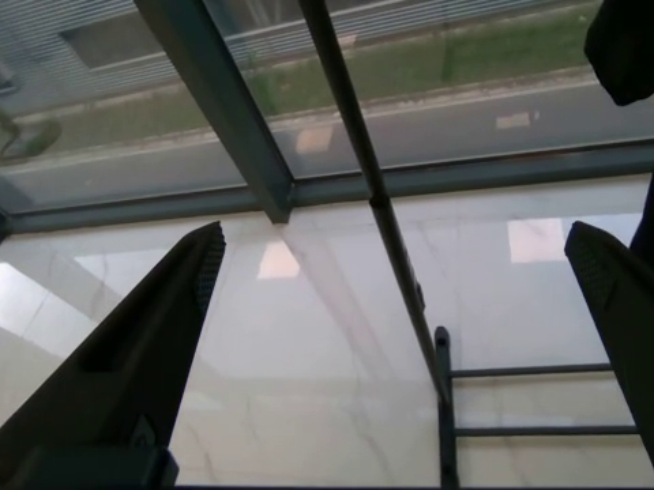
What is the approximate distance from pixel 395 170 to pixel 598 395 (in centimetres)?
90.8

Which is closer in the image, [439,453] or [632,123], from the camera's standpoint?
[439,453]

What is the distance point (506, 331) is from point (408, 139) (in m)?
0.679

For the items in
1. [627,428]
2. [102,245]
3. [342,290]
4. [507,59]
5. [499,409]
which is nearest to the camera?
[627,428]

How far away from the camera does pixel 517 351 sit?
1.087m

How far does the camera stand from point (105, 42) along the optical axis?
133.3cm

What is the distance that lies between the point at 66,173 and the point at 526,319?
1789 millimetres

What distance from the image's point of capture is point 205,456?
116.9 cm

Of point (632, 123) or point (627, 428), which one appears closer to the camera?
point (627, 428)

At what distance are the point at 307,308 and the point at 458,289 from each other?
17.89 inches

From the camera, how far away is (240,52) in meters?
1.296

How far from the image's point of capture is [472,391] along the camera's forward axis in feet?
3.506

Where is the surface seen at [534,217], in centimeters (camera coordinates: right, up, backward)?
(63.1, 8.3, -130.9)

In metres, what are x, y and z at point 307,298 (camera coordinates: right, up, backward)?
(-0.060, -0.170, -1.380)

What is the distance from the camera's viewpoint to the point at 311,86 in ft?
4.397

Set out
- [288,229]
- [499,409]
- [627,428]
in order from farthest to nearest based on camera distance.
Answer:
[288,229] > [499,409] > [627,428]

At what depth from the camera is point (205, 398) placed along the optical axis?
50.27 inches

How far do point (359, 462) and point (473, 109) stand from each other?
103.1cm

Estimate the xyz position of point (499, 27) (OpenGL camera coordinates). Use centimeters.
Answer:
(44.1, 55.6, -110.7)

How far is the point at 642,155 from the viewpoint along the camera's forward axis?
125.8cm

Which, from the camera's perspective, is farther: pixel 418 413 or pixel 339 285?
pixel 339 285

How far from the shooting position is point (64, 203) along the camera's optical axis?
6.594ft

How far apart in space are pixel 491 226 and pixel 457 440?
25.16 inches
